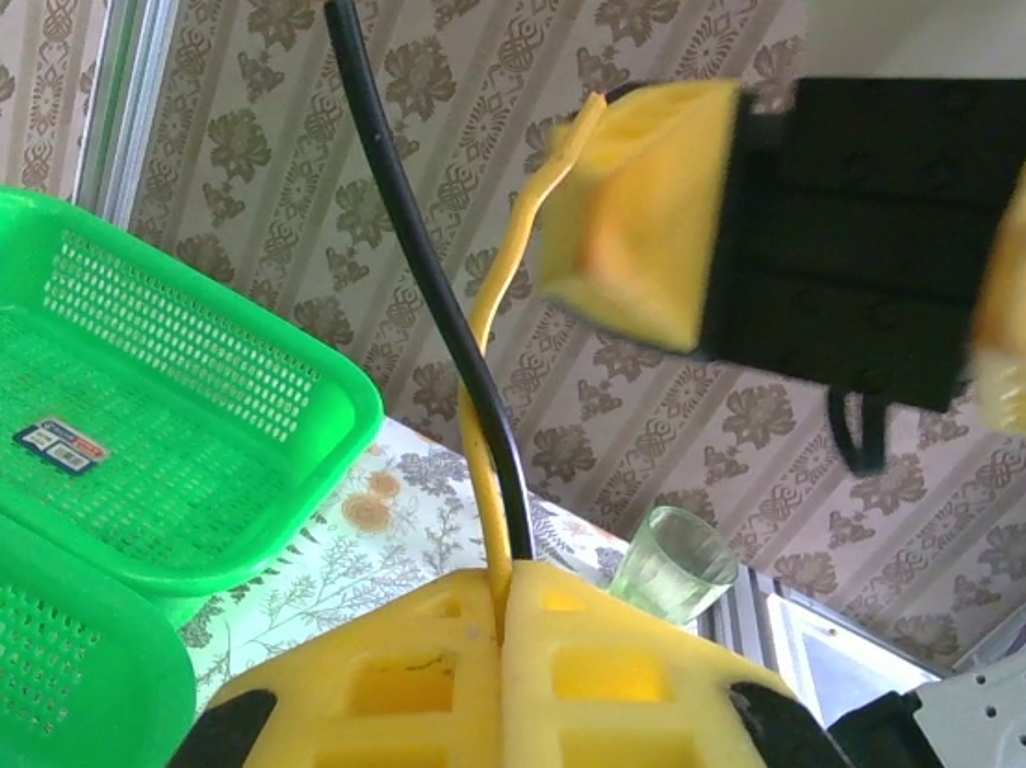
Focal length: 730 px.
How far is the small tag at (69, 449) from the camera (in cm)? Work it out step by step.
Real span ≈ 5.4 cm
Endpoints: (29, 427), (96, 465)
Span in the image = √((96 - 29)² + (465 - 427)²) = 77 px
Depth = focal length × real span / span in the image = 730 × 5.4 / 77 = 51.2 cm
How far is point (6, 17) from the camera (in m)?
0.543
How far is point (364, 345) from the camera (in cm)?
75.1
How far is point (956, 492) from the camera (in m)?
0.671
